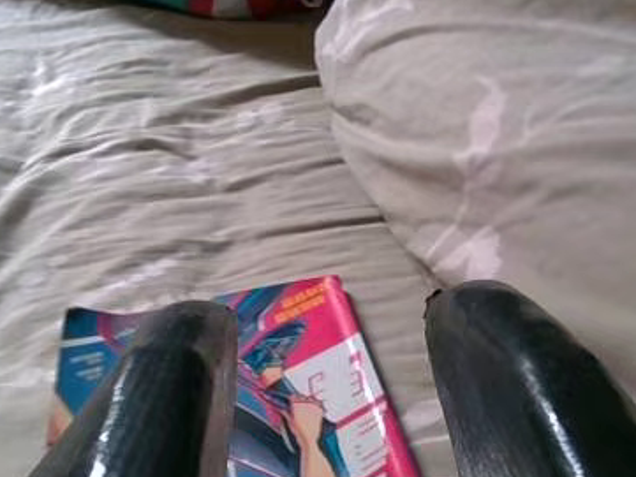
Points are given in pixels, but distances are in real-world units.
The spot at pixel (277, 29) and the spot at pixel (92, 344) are 43 centimetres apart.
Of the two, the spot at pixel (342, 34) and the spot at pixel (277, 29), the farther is the spot at pixel (277, 29).
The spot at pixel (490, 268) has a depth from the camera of 29 centimetres.
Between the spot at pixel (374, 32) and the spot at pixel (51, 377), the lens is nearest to the spot at pixel (51, 377).
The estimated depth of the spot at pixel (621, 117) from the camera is 30 centimetres.
